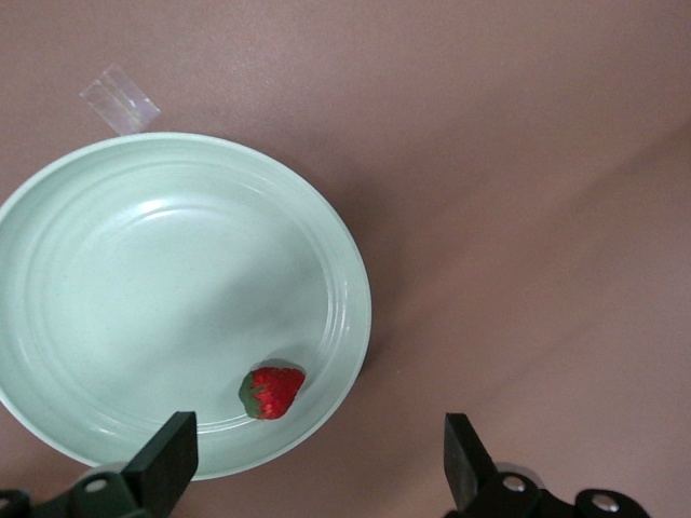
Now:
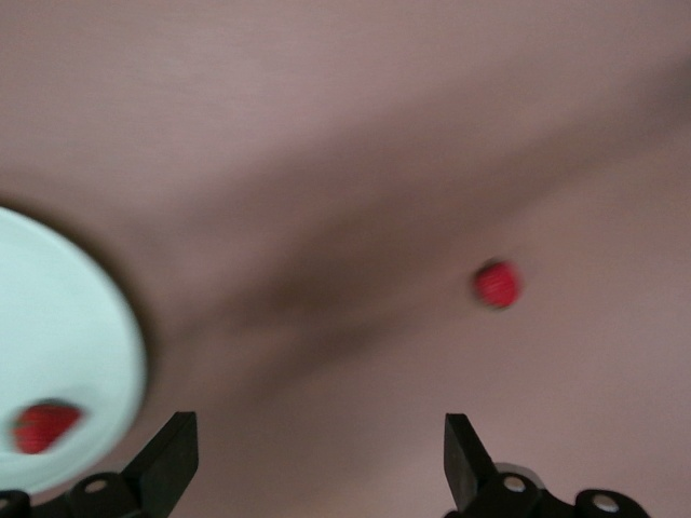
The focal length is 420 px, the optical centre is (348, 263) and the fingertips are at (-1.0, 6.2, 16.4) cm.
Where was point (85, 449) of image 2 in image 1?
[315, 412]
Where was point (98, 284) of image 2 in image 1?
[338, 226]
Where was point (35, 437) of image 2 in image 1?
[272, 401]
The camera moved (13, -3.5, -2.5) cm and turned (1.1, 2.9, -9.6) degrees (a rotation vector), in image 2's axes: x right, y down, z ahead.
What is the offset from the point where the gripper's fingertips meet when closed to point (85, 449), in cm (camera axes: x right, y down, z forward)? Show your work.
Same point in image 1: (315, 412)
Lens distortion: small
Without the rotation = (315, 412) rotated by (-1.1, -2.9, 9.6) degrees = (268, 413)
Parallax in x = 268 - 85 = 183 px
Pixels from centre = 268 - 348 = -80 px
Depth = (focal length · move right - pixels from centre · move ahead) / parallax = (420 · 13 - (-80) · (-2.5)) / 183 = (5460 - 200) / 183 = 5260 / 183 = 28.7 cm
Right of the camera ≈ -18.2 cm
Down from the camera ≈ 12.9 cm
From the fingertips = (right, down, depth) - fingertips = (-18.2, 12.9, 28.7) - (-1.0, 6.2, 16.4) = (-17.2, 6.7, 12.3) cm
Between the fingers? no
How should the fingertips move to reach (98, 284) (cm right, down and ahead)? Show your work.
Same point in image 1: (338, 226)
Lens distortion: small
Without the rotation = (338, 226) rotated by (-1.1, -2.9, 9.6) degrees = (322, 231)
Parallax in x = 322 - 98 = 224 px
Pixels from centre = 322 - 348 = -26 px
Depth = (focal length · move right - pixels from centre · move ahead) / parallax = (420 · 13 - (-26) · (-2.5)) / 224 = (5460 - 65) / 224 = 5395 / 224 = 24.1 cm
Right of the camera ≈ -14.5 cm
Down from the camera ≈ 1.2 cm
From the fingertips = (right, down, depth) - fingertips = (-14.5, 1.2, 24.1) - (-1.0, 6.2, 16.4) = (-13.5, -5.0, 7.7) cm
Between the fingers? no
